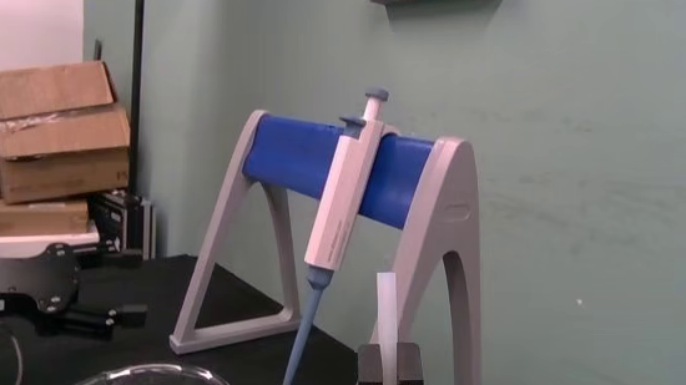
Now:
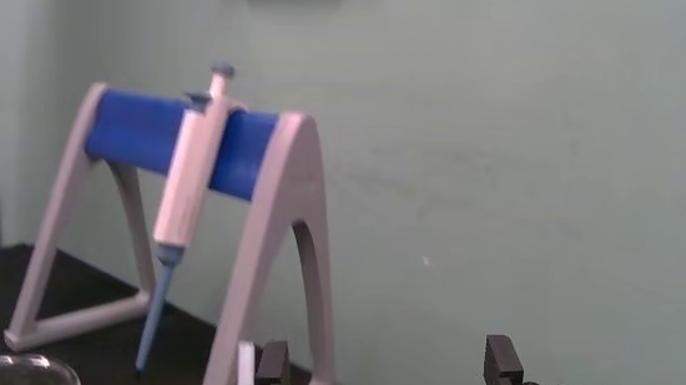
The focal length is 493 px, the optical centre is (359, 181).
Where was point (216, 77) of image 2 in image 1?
[370, 103]
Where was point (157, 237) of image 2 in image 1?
[308, 259]
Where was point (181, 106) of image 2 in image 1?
[335, 130]
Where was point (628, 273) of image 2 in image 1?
out of view
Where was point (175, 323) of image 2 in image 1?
[319, 346]
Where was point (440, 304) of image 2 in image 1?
[596, 352]
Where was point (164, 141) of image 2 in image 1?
[316, 165]
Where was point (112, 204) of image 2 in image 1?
[259, 222]
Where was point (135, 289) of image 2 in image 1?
[280, 307]
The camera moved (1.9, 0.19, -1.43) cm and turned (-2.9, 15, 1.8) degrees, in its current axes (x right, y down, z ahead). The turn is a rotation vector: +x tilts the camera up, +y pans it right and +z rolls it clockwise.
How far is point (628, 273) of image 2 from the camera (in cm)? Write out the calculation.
In image 1: out of view, so can't triangulate
Depth ≈ 59.8 cm
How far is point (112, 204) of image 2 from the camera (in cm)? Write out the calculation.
In image 1: (259, 222)
Lens distortion: small
Corrected for the turn = (259, 222) rotated by (2.9, -15, -1.8) degrees = (115, 205)
Disparity in x = 115 - 112 = 3 px, too small to triangulate
Depth ≈ 114.4 cm
